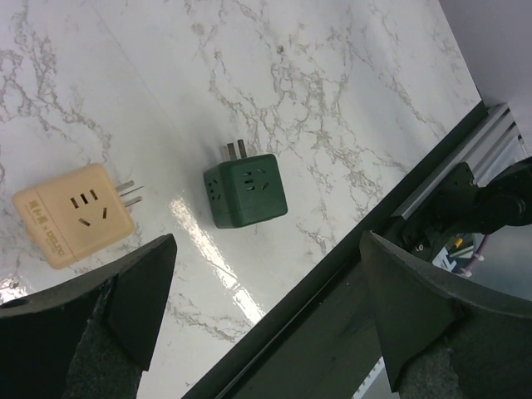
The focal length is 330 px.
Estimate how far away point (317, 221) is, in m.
0.38
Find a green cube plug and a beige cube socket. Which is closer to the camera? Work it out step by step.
Green cube plug: at (246, 189), depth ≈ 27.6 cm
Beige cube socket: at (73, 214), depth ≈ 21.3 cm
Depths: 21.3 < 27.6
Answer: beige cube socket
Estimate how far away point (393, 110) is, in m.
0.46
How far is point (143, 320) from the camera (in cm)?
11.2
